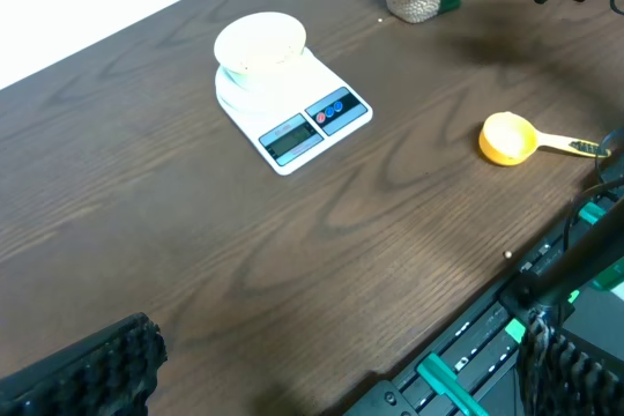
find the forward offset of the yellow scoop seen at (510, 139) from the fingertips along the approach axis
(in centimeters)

37.1 cm

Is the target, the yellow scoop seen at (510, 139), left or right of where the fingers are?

right

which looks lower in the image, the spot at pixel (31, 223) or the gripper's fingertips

the gripper's fingertips

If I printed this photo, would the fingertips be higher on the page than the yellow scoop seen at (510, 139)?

no

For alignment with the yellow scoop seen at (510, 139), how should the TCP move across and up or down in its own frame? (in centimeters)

right 20.1 cm and down 5.1 cm

